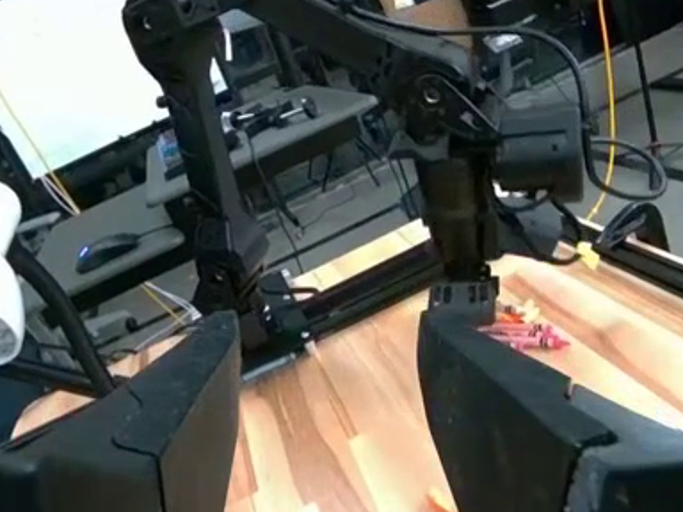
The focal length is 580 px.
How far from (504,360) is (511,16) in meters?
2.353

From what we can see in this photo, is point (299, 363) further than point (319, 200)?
No

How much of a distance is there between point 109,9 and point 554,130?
3095 millimetres

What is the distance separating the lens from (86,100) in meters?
3.009

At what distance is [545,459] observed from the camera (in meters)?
0.068

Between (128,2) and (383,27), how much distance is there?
0.223 meters

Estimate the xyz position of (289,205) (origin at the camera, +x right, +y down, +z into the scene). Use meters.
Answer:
(-0.353, -0.334, 3.745)

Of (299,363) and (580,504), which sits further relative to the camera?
(299,363)

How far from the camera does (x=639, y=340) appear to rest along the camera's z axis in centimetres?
50.9

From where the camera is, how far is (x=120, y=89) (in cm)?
305.1

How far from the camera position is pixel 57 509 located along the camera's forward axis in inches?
1.36

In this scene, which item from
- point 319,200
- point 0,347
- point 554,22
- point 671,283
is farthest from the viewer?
point 319,200

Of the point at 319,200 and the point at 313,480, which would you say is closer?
the point at 313,480

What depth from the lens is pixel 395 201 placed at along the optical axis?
10.620ft

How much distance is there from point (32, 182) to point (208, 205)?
2.950 meters

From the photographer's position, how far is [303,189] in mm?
3726

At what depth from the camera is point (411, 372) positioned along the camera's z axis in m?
0.576

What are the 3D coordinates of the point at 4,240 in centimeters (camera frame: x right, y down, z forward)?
(-28.6, -1.3, 45.9)

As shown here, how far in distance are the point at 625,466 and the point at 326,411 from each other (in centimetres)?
52.8

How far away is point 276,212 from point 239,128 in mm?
2541

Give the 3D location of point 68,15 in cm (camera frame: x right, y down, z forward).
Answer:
(-145.0, -128.1, 286.7)

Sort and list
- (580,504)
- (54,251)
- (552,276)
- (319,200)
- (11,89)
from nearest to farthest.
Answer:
1. (580,504)
2. (552,276)
3. (54,251)
4. (11,89)
5. (319,200)

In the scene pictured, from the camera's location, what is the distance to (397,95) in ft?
1.508
